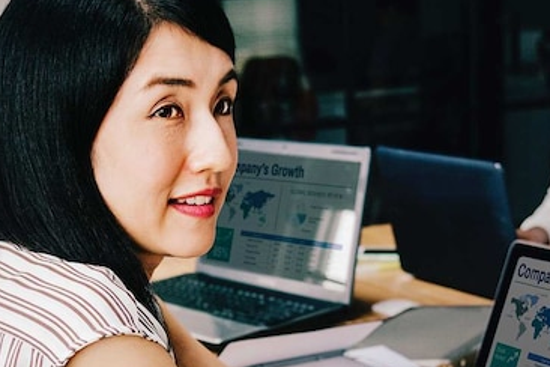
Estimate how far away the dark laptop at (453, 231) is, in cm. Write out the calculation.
Endpoints: (444, 155), (444, 287)
Real size ≈ 24.5 cm
Apparent size = 287 - 155 = 132 px
Focal length ≈ 1140 px
Distance from the camera = focal length × real size / apparent size = 1140 × 24.5 / 132 = 211.6 cm
